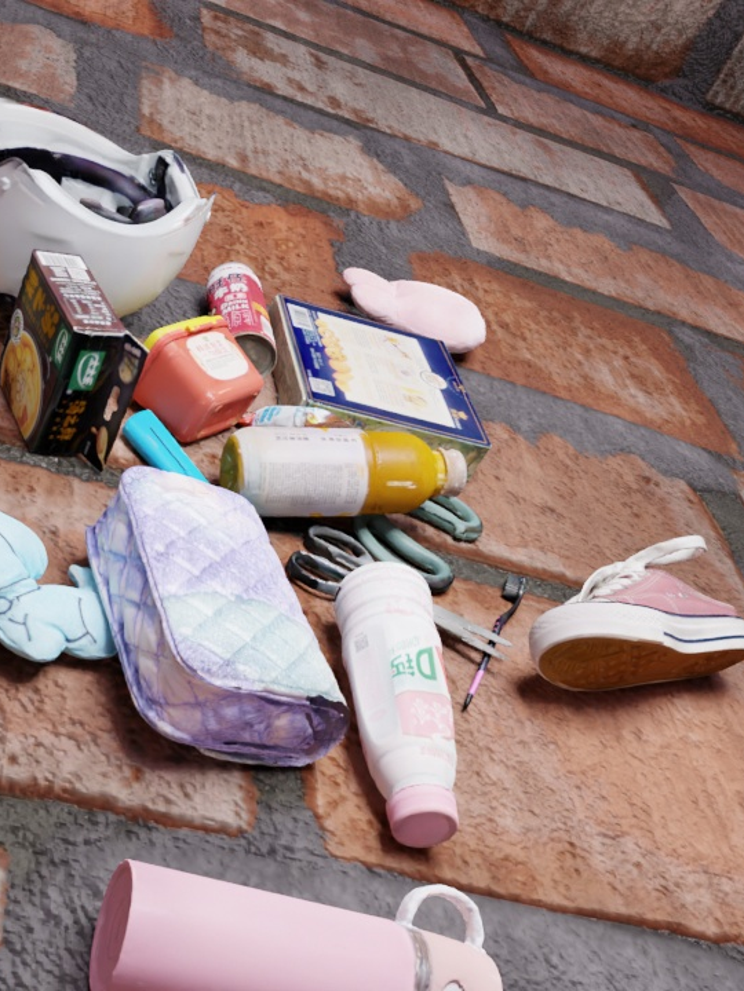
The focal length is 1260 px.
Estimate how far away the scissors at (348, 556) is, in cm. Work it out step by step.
Edges: (294, 552), (505, 657)
Physical size across the view ≈ 17.2 cm
Size in pixels = √((505 − 294)² + (657 − 552)²) = 236 px
Depth = focal length × physical size ÷ size in pixels = 1260 × 17.2 ÷ 236 = 91.8 cm
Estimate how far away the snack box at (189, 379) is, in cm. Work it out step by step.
Edges: (158, 328), (224, 430)
Physical size across the view ≈ 9.8 cm
Size in pixels = √((224 − 158)² + (430 − 328)²) = 121 px
Depth = focal length × physical size ÷ size in pixels = 1260 × 9.8 ÷ 121 = 102.0 cm
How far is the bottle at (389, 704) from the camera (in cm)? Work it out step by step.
Edges: (376, 561), (425, 847)
Physical size across the view ≈ 18.6 cm
Size in pixels = √((425 − 376)² + (847 − 561)²) = 290 px
Depth = focal length × physical size ÷ size in pixels = 1260 × 18.6 ÷ 290 = 80.8 cm
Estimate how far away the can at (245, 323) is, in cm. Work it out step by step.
Edges: (209, 273), (276, 357)
Physical size across the view ≈ 9.8 cm
Size in pixels = √((276 − 209)² + (357 − 273)²) = 107 px
Depth = focal length × physical size ÷ size in pixels = 1260 × 9.8 ÷ 107 = 115.4 cm
